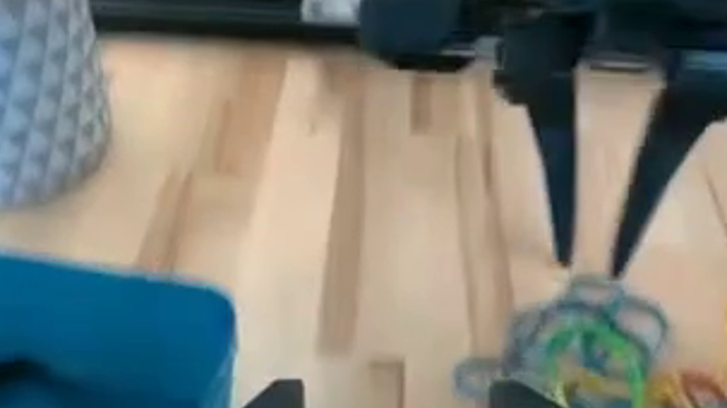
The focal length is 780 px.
**Is the spot at (322, 322) further back in the scene than the spot at (632, 207)?
(a) Yes (b) No**
a

**Is the spot at (284, 246) further back in the scene than the spot at (701, 6)?
(a) Yes (b) No**
a

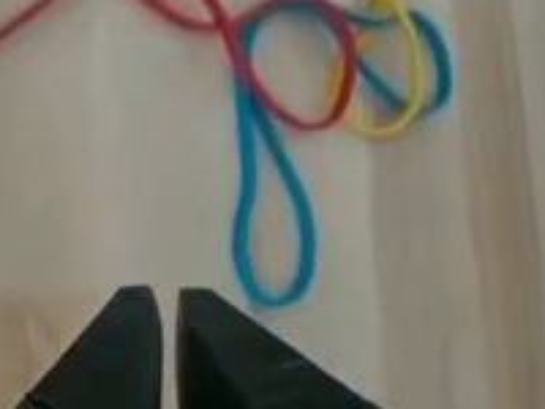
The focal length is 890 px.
**Is the spot at (459, 115) further back in the scene than the spot at (44, 252)?
(a) Yes (b) No**
a

**Is the spot at (361, 126) further back in the scene than the spot at (88, 83)?
(a) Yes (b) No**
a

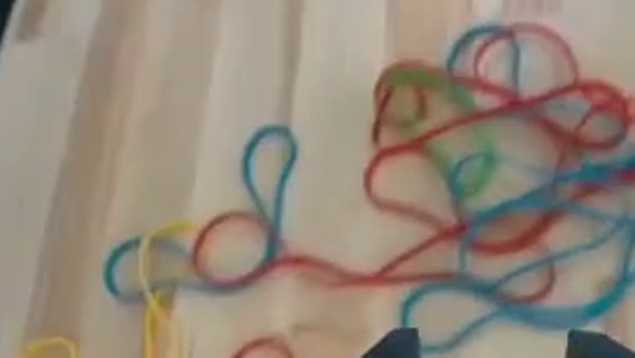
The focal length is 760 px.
**Is the spot at (264, 238) further back in the scene than the spot at (166, 68)?
(a) No (b) Yes**
a

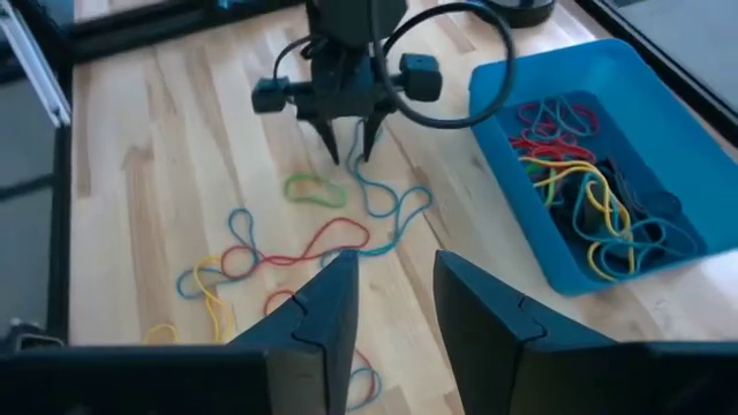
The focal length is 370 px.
**Is the spot at (215, 315) further back in the scene than the spot at (443, 149)?
(a) Yes (b) No**
b

